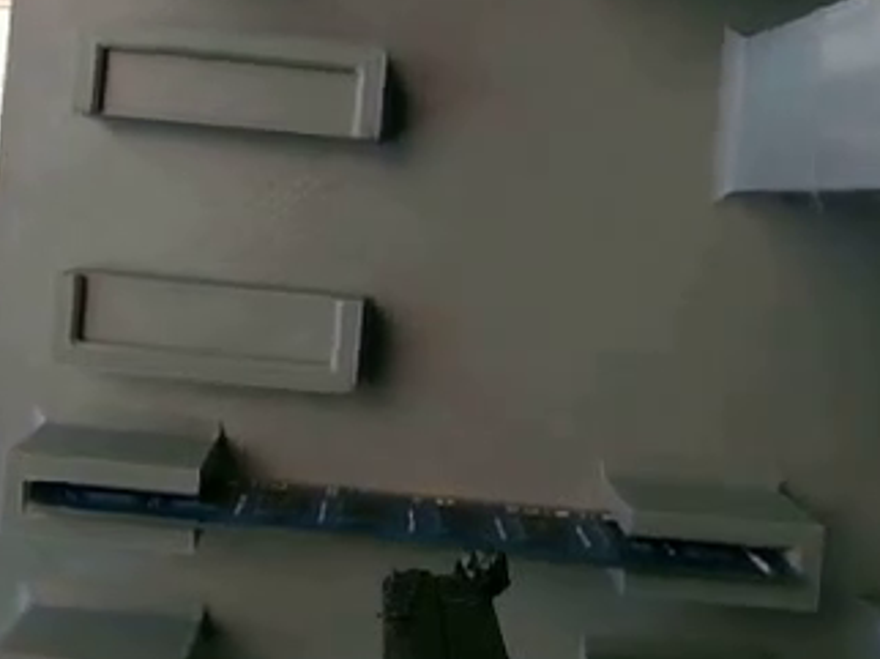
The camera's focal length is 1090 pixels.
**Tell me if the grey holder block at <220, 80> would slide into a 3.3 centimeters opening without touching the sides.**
Yes.

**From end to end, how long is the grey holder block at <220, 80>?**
5.6 centimeters.

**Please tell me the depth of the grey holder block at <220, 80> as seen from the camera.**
20.3 centimeters.

